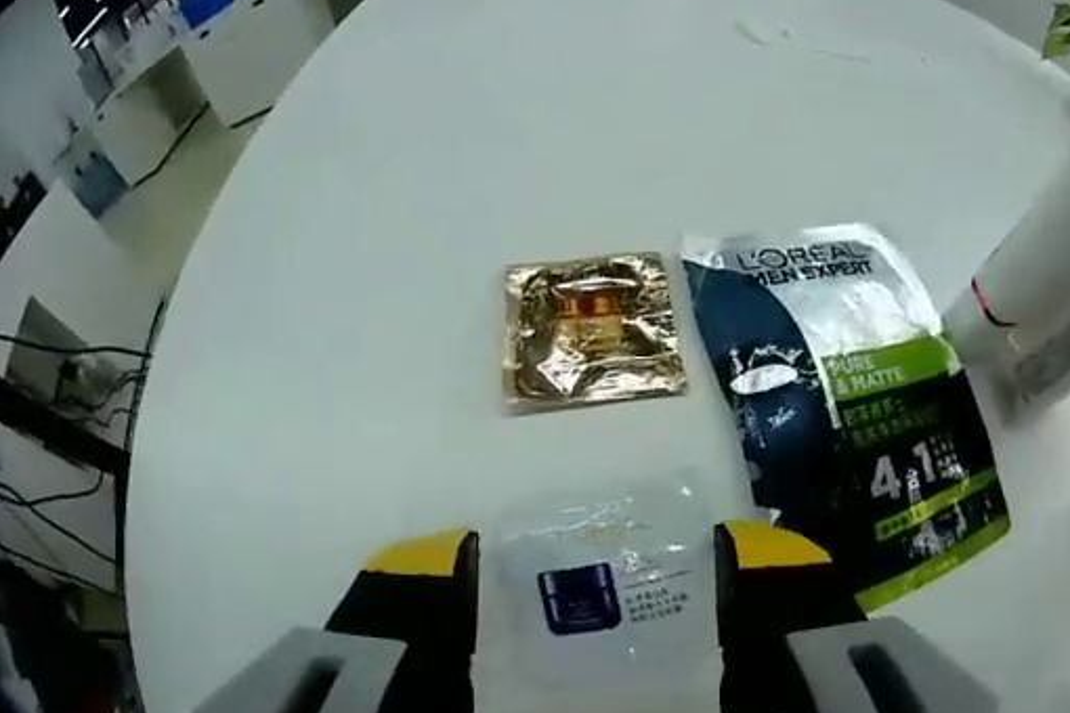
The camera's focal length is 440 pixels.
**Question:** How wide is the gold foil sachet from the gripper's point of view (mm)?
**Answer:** 62

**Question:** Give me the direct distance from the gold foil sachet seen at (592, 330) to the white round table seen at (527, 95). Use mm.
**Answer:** 177

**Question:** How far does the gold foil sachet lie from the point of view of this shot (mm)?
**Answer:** 163

